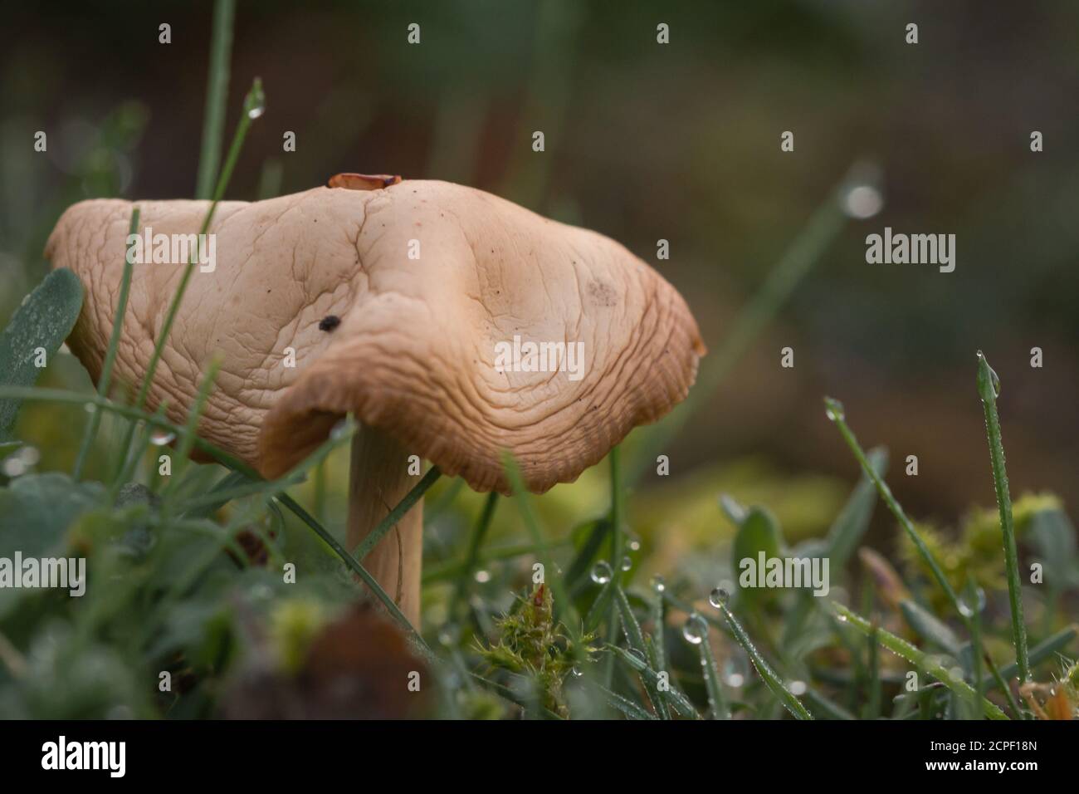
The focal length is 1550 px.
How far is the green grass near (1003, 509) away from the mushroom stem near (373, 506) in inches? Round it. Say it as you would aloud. two inches
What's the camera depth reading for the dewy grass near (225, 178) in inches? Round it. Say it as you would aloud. five inches
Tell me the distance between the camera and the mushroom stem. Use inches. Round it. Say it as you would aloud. five inches
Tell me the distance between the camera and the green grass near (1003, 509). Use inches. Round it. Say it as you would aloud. four inches
